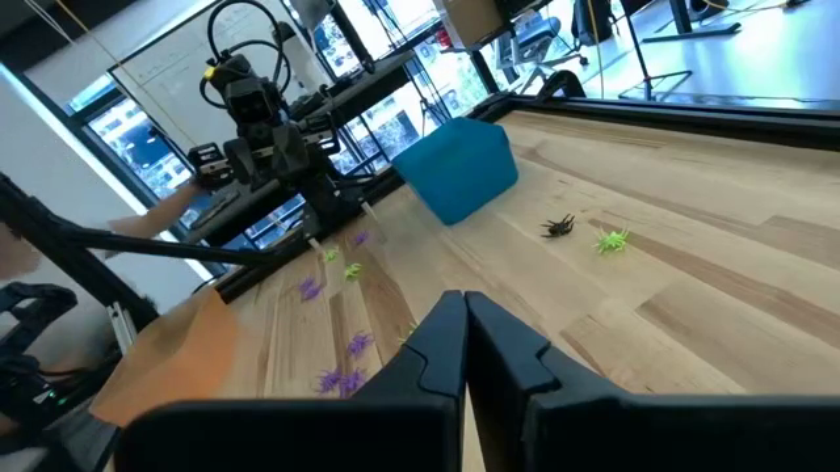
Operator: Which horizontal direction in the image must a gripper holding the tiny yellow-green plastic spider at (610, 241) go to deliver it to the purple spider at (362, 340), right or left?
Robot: left
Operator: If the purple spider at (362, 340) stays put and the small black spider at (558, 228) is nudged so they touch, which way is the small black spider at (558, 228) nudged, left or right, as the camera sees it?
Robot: left
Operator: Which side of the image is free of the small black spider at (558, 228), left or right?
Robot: left
